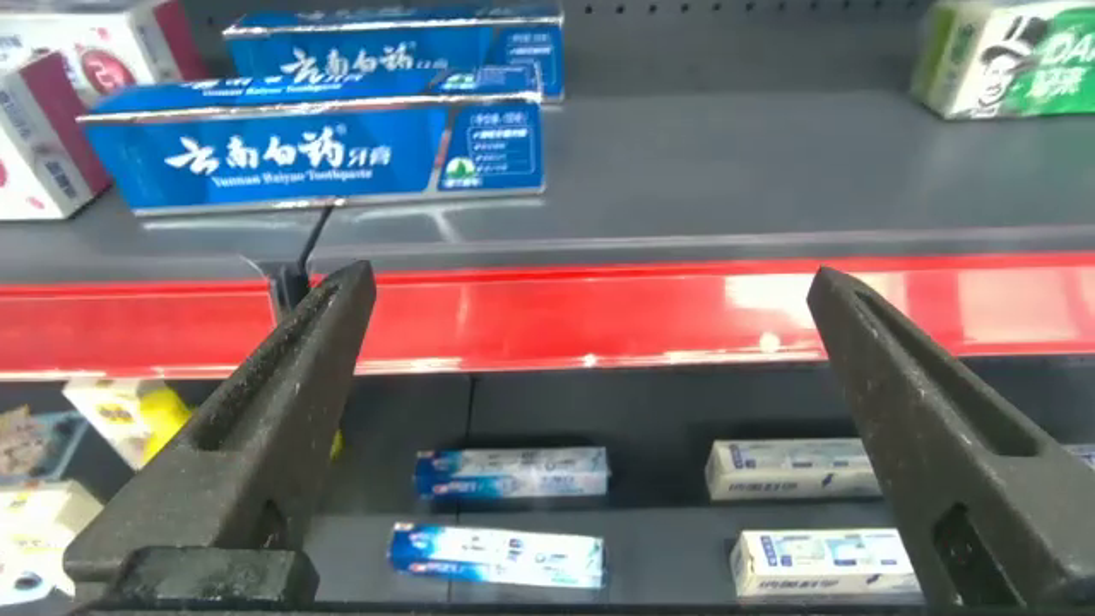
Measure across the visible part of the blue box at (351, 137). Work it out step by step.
Actual span ≈ 18.0 cm
Edges: (96, 150), (539, 129)
Apparent span = √((539 - 96)² + (150 - 129)²) = 443 px
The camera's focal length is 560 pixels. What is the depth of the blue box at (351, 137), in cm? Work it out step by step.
Distance from the camera = focal length · actual span / apparent span = 560 · 18.0 / 443 = 22.8 cm
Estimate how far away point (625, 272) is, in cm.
21.1
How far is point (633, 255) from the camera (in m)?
0.21
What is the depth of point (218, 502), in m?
0.07
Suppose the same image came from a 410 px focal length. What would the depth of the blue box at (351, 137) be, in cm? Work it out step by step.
Distance from the camera = focal length · actual span / apparent span = 410 · 18.0 / 443 = 16.7 cm
